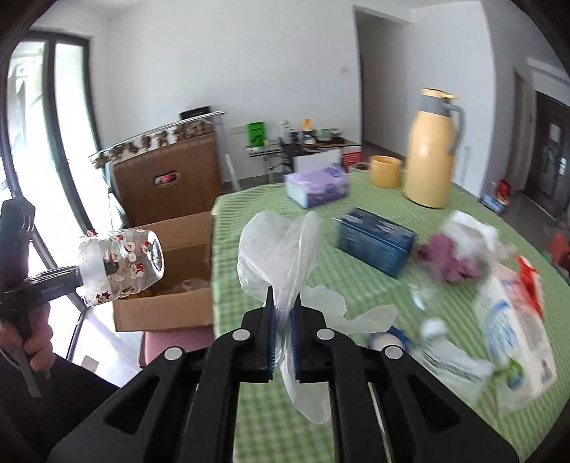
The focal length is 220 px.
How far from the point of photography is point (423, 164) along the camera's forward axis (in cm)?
44.9

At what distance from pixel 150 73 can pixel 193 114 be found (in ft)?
2.552

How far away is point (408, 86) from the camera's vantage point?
2371 millimetres

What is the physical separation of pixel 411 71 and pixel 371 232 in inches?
138.49

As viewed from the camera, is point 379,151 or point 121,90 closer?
point 121,90

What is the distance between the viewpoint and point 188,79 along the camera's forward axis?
1.725 meters

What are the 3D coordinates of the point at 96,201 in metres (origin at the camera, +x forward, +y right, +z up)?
(1.515, -1.797, 0.328)

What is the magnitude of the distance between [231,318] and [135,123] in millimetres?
2561

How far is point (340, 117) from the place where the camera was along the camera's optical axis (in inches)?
94.09

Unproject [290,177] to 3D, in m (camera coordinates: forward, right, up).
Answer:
(0.536, 0.018, 0.147)

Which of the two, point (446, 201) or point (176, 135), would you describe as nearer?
point (446, 201)

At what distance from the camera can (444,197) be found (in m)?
0.467

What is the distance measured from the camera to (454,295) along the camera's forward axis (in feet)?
0.870

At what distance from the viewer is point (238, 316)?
0.950 feet

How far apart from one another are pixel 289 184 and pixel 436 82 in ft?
10.129

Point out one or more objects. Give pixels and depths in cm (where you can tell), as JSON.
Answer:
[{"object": "yellow cup", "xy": [385, 171], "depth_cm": 57.3}, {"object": "blue carton", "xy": [374, 242], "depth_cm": 32.0}, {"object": "thin clear plastic bag", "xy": [281, 249]}, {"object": "purple tissue pack", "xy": [317, 185], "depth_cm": 49.6}, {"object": "purple wad", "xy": [452, 260], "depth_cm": 25.8}, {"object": "yellow flask", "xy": [431, 153], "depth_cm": 41.9}]

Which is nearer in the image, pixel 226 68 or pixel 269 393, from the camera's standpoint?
pixel 269 393

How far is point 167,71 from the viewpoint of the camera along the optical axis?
1592 millimetres
